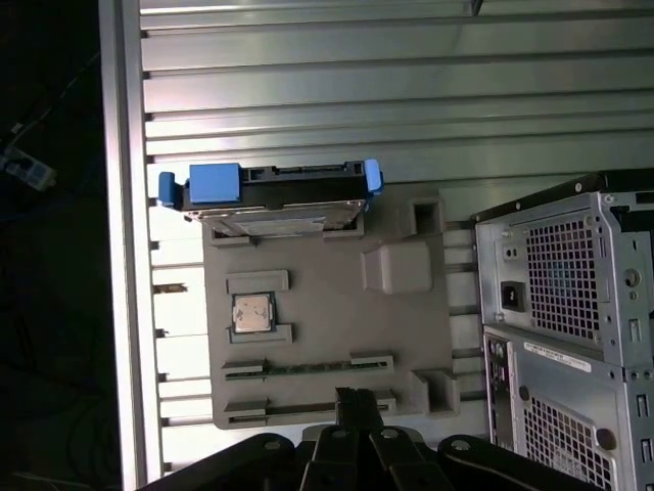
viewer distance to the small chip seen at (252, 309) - 35.2 cm
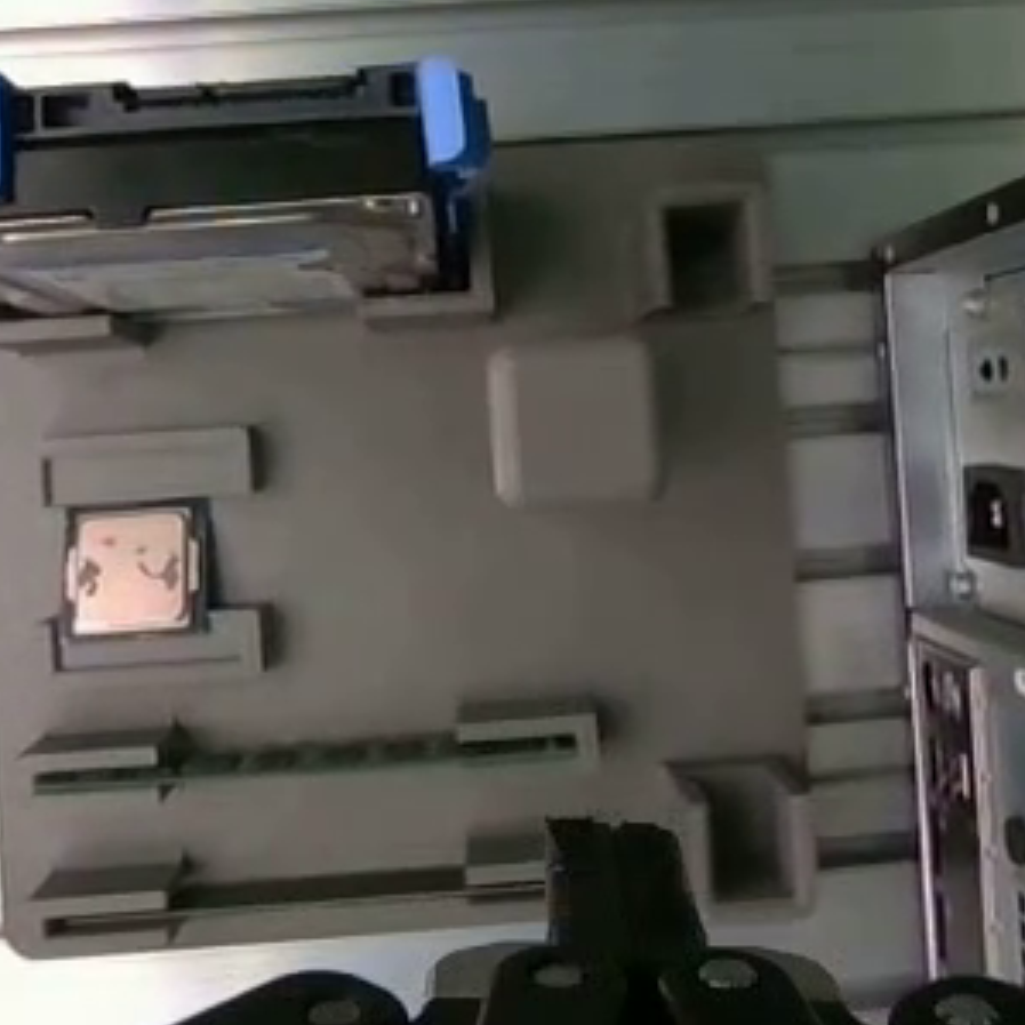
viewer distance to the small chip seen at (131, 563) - 35.3 cm
